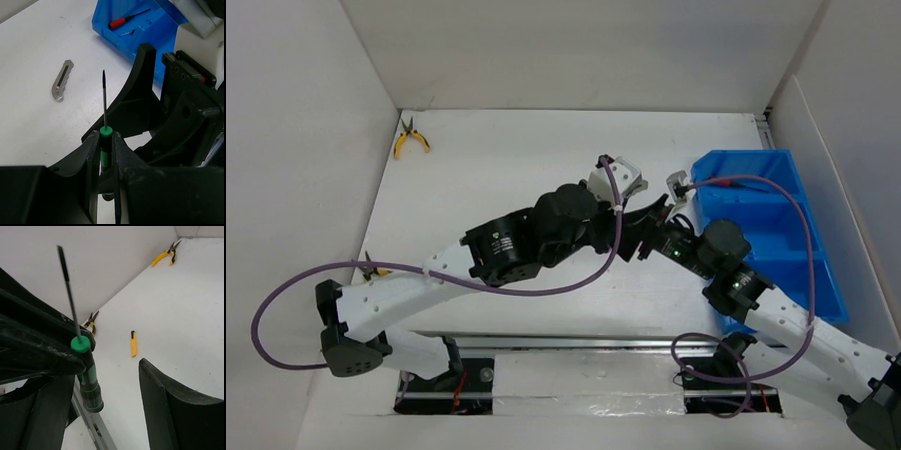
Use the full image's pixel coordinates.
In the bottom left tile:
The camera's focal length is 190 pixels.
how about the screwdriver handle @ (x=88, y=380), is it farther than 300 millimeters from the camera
no
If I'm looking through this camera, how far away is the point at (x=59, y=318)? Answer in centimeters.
9.5 centimeters
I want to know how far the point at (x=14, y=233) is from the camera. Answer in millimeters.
560 millimeters
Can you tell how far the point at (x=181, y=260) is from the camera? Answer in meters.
0.690 meters
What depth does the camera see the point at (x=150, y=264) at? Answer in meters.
0.787 meters
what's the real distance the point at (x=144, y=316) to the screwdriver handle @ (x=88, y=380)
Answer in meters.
0.500 meters
